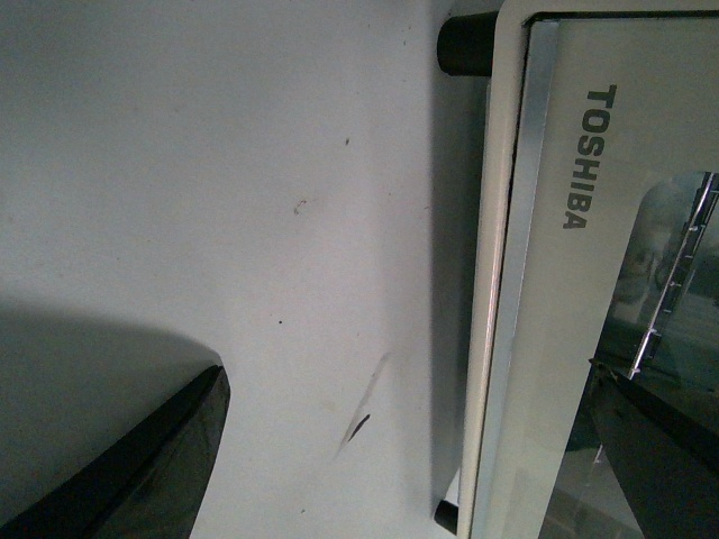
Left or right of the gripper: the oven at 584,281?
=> right
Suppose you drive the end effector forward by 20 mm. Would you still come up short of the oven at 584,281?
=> yep
